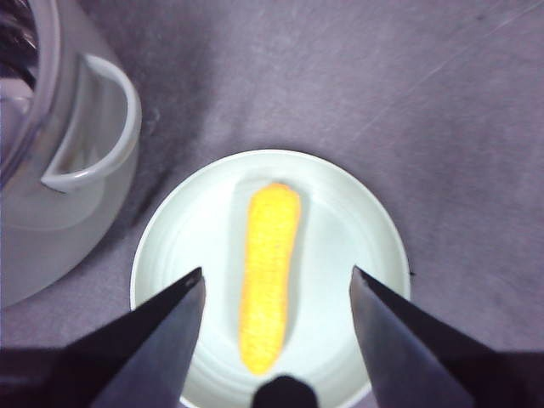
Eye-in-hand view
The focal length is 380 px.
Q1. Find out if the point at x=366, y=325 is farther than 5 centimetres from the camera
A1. Yes

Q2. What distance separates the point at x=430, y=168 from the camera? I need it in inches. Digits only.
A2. 12.8

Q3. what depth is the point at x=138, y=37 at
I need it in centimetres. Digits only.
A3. 34.5

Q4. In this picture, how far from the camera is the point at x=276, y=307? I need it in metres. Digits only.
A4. 0.263

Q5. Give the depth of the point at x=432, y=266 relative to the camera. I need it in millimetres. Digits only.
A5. 309

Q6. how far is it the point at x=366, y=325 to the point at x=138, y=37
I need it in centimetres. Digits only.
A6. 33.3

